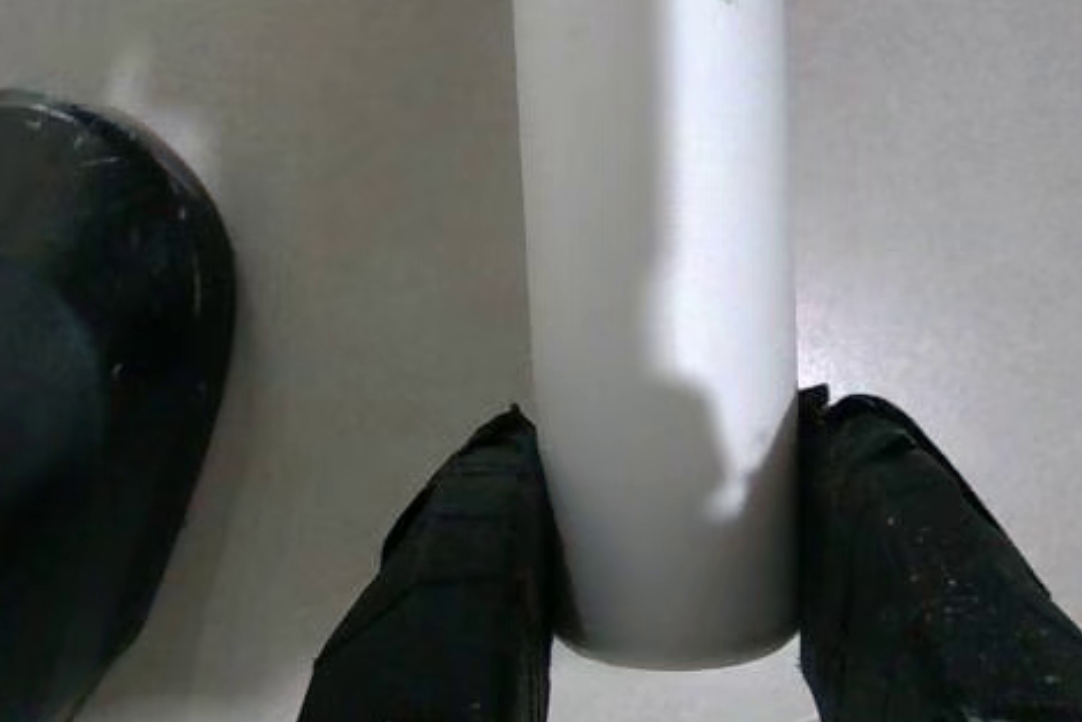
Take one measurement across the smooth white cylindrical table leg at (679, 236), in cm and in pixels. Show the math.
Physical span: about 2.5 cm
Edges: (526, 242), (789, 233)
Apparent span = sqrt((789 - 526)^2 + (242 - 233)^2) = 263 px
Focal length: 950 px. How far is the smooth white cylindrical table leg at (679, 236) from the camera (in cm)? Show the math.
Distance from the camera = focal length * physical span / apparent span = 950 * 2.5 / 263 = 9.0 cm
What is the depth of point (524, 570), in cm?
7.4
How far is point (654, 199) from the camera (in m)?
0.08
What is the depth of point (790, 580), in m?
0.09
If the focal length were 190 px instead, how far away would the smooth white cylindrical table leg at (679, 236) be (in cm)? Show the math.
Distance from the camera = focal length * physical span / apparent span = 190 * 2.5 / 263 = 1.8 cm
